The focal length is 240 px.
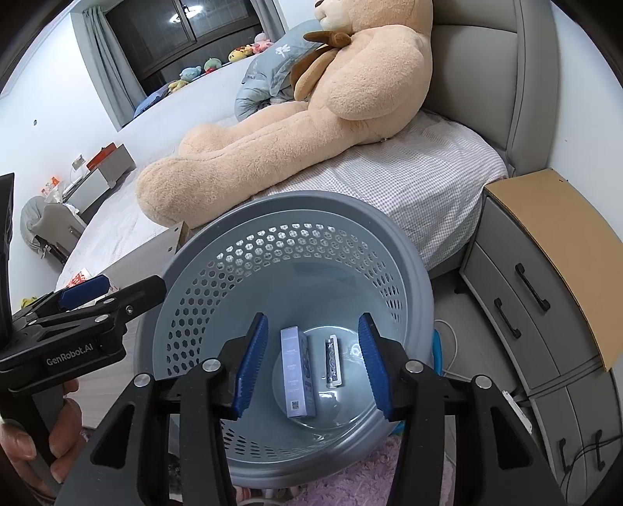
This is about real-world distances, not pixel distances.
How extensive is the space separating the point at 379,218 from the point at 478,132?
63.6 centimetres

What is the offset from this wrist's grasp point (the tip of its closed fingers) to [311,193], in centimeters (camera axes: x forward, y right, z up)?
(10.1, -0.2, 10.9)

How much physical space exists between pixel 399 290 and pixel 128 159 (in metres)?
2.088

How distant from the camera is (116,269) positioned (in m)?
0.330

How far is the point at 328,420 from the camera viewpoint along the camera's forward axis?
301mm

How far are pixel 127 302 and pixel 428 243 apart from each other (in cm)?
54.4

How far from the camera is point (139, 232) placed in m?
0.611

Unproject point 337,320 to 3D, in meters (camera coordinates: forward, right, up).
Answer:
(0.390, 0.041, -0.091)

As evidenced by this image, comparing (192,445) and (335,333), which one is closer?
(192,445)

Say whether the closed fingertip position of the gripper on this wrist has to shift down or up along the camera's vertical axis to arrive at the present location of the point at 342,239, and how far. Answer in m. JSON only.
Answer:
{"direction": "up", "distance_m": 0.064}

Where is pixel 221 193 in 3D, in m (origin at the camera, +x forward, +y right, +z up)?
(0.457, -0.191, 0.152)

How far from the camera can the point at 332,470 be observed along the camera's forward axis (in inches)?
3.53

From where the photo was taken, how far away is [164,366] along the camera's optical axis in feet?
0.621

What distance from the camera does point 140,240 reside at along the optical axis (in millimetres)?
578

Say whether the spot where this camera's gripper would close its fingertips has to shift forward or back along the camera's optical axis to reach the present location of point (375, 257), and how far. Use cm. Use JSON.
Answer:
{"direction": "forward", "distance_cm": 8.3}

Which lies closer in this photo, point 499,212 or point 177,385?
point 177,385

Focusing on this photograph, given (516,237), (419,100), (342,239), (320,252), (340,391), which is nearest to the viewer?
(342,239)

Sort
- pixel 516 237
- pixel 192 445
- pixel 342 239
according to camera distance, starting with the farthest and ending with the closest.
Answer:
pixel 516 237
pixel 342 239
pixel 192 445

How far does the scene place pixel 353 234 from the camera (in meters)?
0.225

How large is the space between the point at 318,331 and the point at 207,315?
201 millimetres

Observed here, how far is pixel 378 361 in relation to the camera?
8.2 cm

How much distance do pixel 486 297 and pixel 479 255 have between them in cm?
12.9

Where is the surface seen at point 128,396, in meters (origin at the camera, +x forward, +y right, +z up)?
(0.052, -0.061, -0.043)

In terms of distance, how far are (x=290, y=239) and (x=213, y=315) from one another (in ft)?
0.459

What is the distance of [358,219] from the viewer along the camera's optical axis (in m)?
0.204

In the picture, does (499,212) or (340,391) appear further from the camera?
(499,212)

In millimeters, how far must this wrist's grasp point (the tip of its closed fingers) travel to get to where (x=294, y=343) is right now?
259
